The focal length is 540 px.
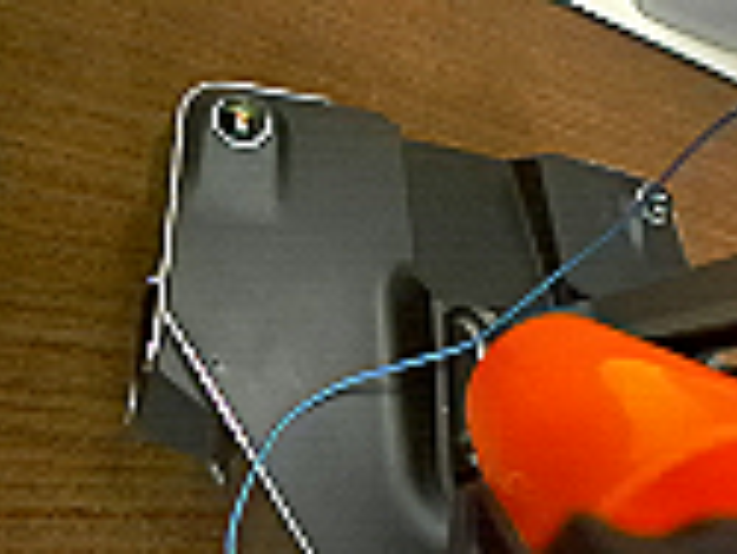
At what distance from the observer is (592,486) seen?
0.111 m

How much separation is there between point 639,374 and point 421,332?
335 millimetres

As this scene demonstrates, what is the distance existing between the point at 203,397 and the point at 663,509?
360 mm

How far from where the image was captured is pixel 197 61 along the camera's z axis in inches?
29.54

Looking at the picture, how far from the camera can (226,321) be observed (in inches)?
17.14

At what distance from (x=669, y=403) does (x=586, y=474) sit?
24mm

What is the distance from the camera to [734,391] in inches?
4.64

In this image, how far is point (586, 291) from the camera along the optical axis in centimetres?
60.0

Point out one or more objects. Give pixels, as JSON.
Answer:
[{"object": "thin blue cable", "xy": [350, 380]}]

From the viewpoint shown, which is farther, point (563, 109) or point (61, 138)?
point (563, 109)

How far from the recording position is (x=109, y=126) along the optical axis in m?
0.683

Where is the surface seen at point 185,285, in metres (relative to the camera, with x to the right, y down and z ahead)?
(-0.144, 0.007, 0.437)

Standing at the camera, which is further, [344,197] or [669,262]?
[669,262]

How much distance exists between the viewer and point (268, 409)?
415mm

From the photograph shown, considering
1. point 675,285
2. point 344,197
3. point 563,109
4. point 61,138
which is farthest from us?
point 563,109

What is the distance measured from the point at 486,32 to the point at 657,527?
100.3 cm

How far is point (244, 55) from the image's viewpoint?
0.793 metres

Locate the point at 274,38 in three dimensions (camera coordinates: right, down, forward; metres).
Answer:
(-0.144, -0.368, 0.835)
